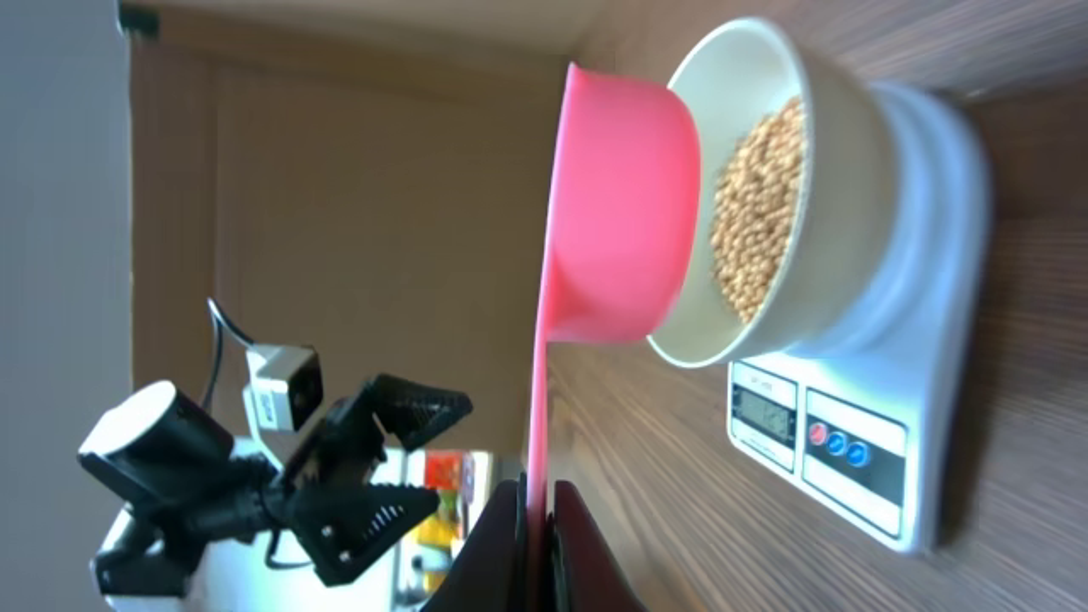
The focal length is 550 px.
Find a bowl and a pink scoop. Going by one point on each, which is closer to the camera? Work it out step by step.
Bowl: at (745, 68), depth ≈ 28.6 cm
Pink scoop: at (609, 186), depth ≈ 12.1 cm
Compare the depths: 12.1 < 28.6
Answer: pink scoop
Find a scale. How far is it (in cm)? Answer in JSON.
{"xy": [840, 405], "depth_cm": 27.8}
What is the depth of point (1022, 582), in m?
0.210
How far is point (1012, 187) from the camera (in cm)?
22.5
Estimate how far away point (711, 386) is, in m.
0.439
